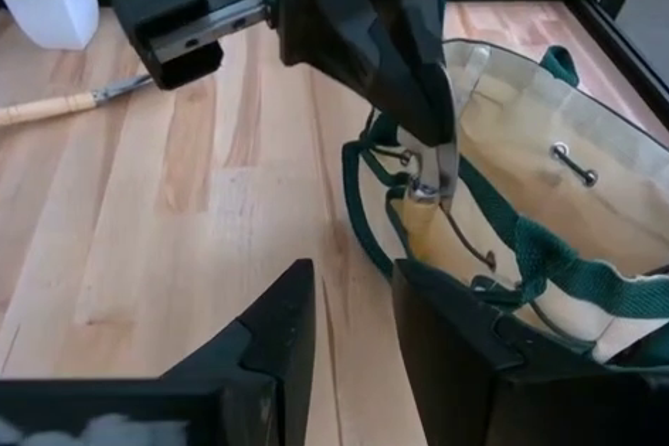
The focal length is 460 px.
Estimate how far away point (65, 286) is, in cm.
32.7
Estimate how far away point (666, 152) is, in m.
0.233
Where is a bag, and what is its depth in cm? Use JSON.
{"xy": [594, 237], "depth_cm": 25.6}
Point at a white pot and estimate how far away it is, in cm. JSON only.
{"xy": [55, 17], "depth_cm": 46.9}
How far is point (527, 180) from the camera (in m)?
0.287
